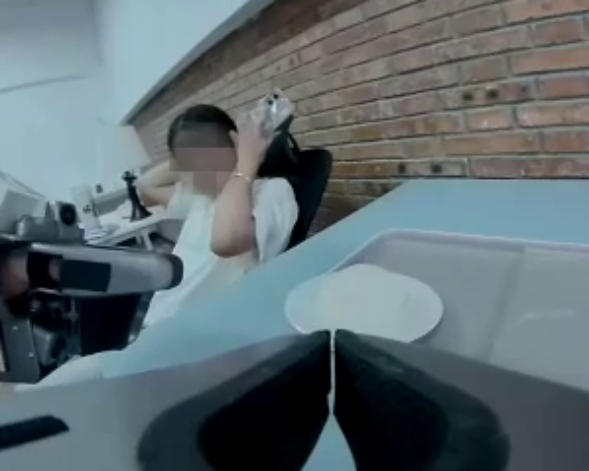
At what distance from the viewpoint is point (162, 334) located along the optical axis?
392mm

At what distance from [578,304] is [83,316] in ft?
1.379

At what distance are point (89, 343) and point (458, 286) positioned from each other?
35.5cm

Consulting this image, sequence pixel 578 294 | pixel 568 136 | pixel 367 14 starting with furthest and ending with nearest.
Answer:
pixel 367 14, pixel 568 136, pixel 578 294

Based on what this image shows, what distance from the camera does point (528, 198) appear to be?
47.6 cm

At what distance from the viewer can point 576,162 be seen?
1.524 ft

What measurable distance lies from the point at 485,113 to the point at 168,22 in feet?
5.321

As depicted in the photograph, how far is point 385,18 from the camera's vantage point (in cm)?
65.4

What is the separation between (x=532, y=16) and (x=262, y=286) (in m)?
0.764

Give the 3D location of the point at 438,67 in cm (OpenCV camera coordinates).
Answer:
(35.8, -41.6, 61.4)

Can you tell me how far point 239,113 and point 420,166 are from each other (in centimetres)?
94.2

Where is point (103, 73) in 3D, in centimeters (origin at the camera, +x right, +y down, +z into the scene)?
(-219.4, -168.8, 277.2)

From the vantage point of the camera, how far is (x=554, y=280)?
0.801 feet

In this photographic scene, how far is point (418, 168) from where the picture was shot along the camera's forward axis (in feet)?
2.556

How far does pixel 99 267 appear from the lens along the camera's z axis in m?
0.182

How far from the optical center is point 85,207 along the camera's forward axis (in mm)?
1057

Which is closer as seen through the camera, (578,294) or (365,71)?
(578,294)

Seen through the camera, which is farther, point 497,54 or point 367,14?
point 367,14

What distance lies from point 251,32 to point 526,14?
103.3 cm

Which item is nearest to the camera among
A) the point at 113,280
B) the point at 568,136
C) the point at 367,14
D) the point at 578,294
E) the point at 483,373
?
the point at 483,373

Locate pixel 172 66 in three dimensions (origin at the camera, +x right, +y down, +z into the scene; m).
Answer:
(-0.702, -0.902, 1.437)

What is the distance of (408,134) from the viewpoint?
760 mm
